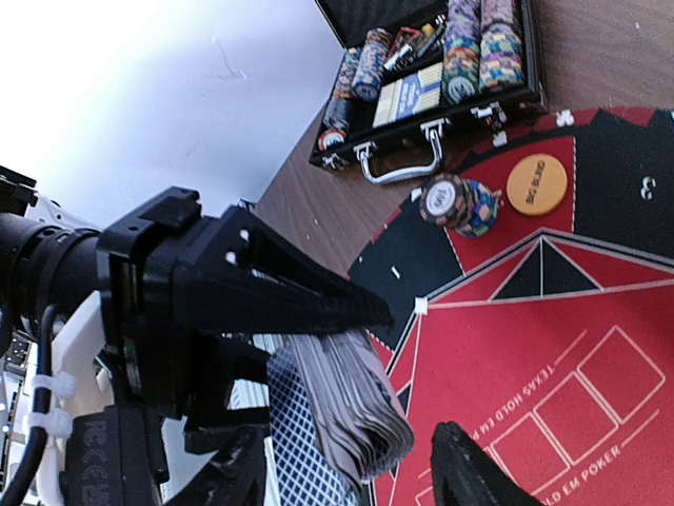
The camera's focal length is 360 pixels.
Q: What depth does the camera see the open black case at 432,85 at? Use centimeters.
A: 32.6cm
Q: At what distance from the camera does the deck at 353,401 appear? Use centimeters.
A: 9.9cm
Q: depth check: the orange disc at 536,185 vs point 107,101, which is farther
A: Point 107,101
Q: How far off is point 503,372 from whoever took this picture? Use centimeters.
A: 21.0cm
